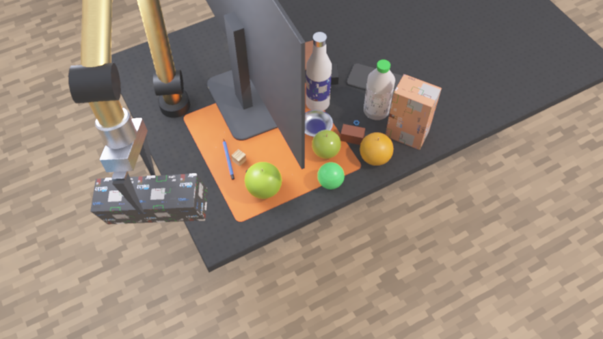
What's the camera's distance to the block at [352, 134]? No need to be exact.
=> Roughly 1.5 m
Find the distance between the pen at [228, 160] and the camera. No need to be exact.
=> Roughly 1.5 m
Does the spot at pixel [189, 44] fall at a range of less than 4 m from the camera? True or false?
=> True
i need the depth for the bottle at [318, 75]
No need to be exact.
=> Roughly 1.4 m
